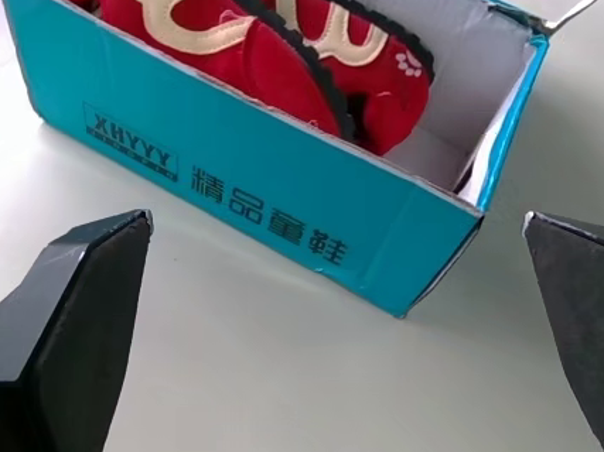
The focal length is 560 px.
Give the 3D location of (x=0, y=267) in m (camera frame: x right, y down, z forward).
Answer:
(-0.123, 0.017, 0.225)

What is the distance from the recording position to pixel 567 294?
0.300ft

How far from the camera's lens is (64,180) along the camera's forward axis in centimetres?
25.3

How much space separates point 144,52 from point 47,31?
51 mm

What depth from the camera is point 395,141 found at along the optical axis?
265 millimetres

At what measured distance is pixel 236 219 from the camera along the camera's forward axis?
25.0 cm

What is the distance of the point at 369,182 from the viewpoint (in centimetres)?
19.6

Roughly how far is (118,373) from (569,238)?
0.074 metres

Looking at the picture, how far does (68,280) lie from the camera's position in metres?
0.071

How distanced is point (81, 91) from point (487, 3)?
0.188 metres

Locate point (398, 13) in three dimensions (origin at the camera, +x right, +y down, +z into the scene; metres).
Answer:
(0.048, -0.106, 0.274)

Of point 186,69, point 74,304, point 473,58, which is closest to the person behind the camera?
point 74,304

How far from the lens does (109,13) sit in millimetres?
220

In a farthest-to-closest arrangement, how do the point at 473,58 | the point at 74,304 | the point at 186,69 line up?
the point at 473,58 > the point at 186,69 > the point at 74,304

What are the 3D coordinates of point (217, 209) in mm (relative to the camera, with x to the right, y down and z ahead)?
(-38, -7, 252)

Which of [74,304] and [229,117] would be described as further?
[229,117]

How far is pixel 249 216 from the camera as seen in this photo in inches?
9.61

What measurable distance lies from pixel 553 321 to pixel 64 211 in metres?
0.211

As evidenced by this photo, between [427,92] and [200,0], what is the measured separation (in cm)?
11.8

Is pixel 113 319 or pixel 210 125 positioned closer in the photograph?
pixel 113 319

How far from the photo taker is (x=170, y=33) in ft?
0.725

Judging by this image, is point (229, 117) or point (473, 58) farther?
point (473, 58)

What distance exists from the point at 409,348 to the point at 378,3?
0.168 m
